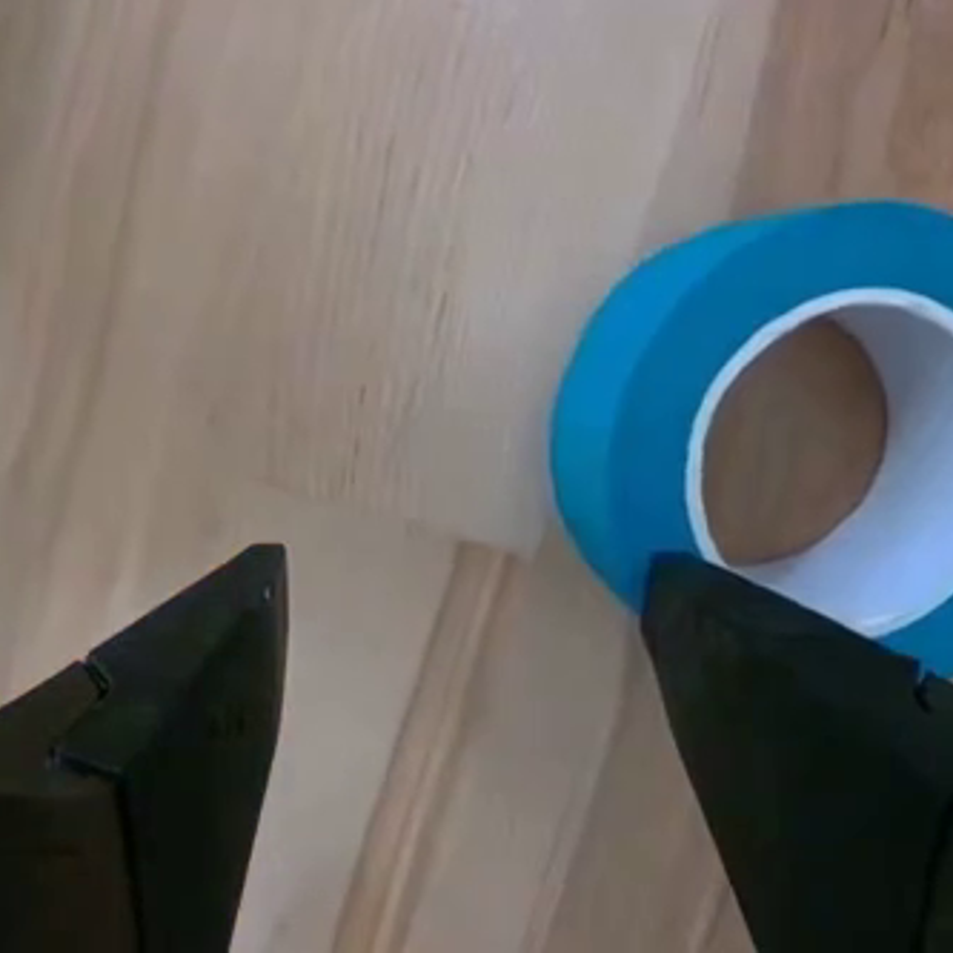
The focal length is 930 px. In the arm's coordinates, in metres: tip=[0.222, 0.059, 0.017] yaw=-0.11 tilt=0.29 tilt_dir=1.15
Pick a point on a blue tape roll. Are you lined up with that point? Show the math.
Blue tape roll: at (831, 439)
Spot straight below the gripper: (452, 571)
Gap right in the picture ≈ 0.056 m
Gap up in the picture ≈ 0.018 m
Picture right, in the arm's axes = (cos(yaw), sin(yaw)) = (cos(-0.11), sin(-0.11)) = (0.994, -0.110)
Picture up, in the arm's axes = (-sin(yaw), cos(yaw)) = (0.110, 0.994)
Move = gap right × picture right + gap up × picture up = 0.056 × (0.994, -0.110) + 0.018 × (0.110, 0.994) = (0.058, 0.012) m
Target = tip + move = (0.222, 0.059) + (0.058, 0.012) = (0.280, 0.071) m
Length of the move = √(0.058² + 0.012²) = 0.059 m
Lined up (within 0.02 m)? 0.059 ≥ 0.02, so no
